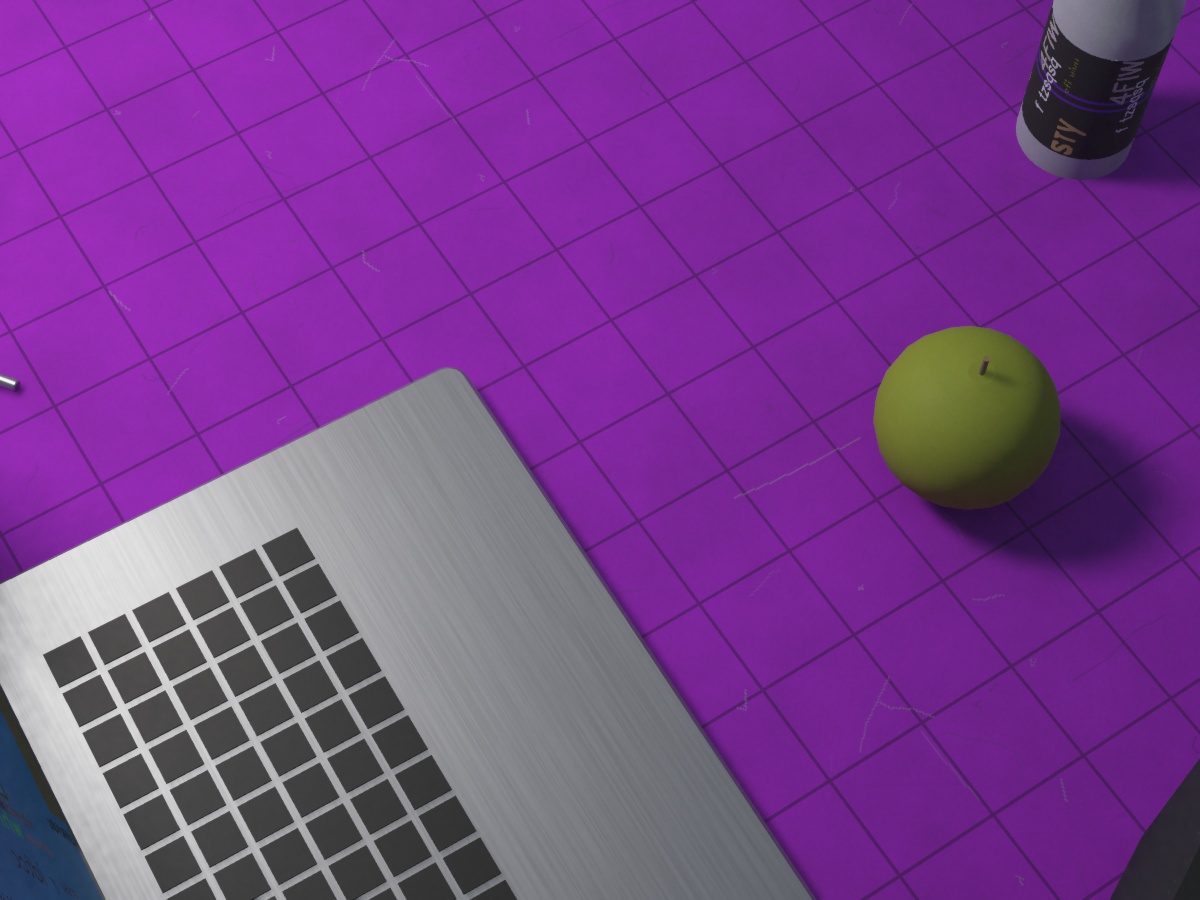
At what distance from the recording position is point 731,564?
0.827m

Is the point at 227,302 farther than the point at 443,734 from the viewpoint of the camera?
Yes

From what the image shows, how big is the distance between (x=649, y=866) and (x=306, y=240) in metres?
0.330

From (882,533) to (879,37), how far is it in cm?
27.0

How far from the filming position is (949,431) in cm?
78.9

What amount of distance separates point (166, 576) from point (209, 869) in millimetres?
124

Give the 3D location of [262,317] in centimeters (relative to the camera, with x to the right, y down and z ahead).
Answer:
(-14.8, -5.8, 88.5)

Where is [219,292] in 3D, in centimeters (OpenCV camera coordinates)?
(-16.8, -7.0, 89.1)

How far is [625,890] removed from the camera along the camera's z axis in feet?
2.446

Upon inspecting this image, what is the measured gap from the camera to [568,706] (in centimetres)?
78.2

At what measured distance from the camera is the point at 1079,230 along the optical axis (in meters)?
0.915

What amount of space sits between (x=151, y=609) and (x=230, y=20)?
0.320 meters

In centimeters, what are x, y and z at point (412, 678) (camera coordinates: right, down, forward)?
(-7.3, 8.9, 78.7)

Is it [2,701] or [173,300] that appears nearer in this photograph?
[2,701]

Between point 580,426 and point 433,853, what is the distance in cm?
20.1

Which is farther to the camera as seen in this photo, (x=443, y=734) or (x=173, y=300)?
(x=173, y=300)

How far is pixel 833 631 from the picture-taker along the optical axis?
0.813 m

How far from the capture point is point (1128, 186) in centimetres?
92.8

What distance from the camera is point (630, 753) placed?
773mm

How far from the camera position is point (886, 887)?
29.92 inches

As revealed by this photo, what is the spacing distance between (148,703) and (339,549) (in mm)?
97
